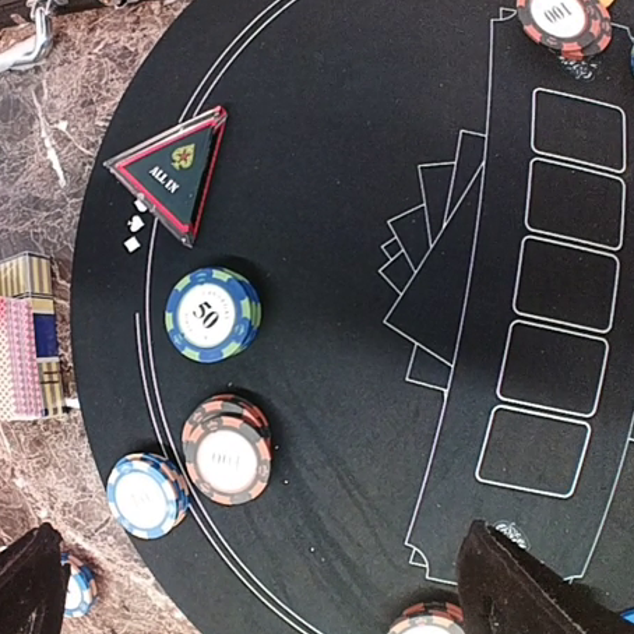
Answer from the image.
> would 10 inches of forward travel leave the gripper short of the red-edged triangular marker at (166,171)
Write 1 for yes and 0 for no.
0
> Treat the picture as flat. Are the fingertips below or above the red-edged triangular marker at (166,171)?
below
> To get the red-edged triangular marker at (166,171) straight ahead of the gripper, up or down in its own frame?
up
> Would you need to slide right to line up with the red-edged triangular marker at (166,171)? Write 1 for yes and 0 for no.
0
